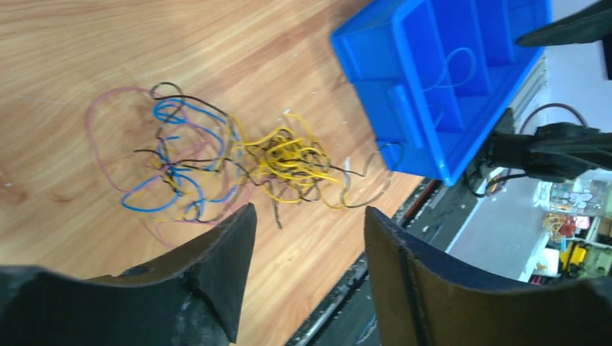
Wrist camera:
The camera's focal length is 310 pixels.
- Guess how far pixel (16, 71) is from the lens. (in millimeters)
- 179 mm.
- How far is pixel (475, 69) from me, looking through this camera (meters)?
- 0.413 m.
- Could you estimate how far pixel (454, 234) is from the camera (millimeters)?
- 547 mm.
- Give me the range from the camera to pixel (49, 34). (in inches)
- 7.3 in.
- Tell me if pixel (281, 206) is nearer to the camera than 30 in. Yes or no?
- Yes.
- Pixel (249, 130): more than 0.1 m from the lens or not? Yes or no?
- Yes.
